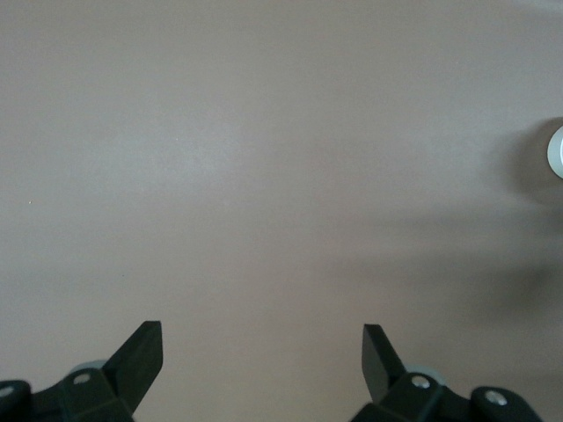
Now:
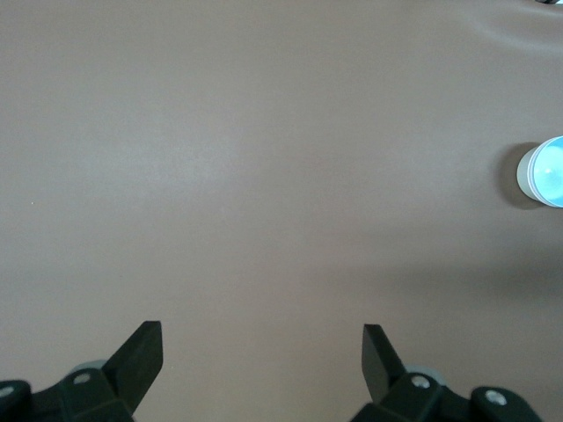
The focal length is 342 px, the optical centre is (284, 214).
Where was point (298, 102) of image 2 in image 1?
[302, 83]
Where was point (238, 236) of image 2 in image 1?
[243, 230]
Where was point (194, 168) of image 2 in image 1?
[194, 159]
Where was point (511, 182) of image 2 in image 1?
[539, 161]
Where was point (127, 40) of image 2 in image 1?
[117, 25]
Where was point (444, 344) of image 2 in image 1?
[468, 339]
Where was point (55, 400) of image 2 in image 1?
on the gripper
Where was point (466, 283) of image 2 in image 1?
[491, 273]
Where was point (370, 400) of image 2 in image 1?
on the gripper
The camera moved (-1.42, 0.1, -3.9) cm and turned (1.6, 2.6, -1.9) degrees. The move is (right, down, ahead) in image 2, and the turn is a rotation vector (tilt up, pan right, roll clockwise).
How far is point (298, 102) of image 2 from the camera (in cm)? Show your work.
Same point in image 1: (302, 83)
Lens distortion: small
Corrected for the turn = (302, 83) rotated by (-1.6, -2.6, 1.9) degrees = (290, 94)
Parallax in x = 290 - 298 = -8 px, too small to triangulate
Depth: about 60.5 cm
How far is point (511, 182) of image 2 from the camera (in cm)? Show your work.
Same point in image 1: (539, 161)
Lens distortion: small
Corrected for the turn = (539, 161) rotated by (-1.6, -2.6, 1.9) degrees = (516, 180)
Parallax in x = 516 - 511 = 5 px, too small to triangulate
Depth: about 60.9 cm
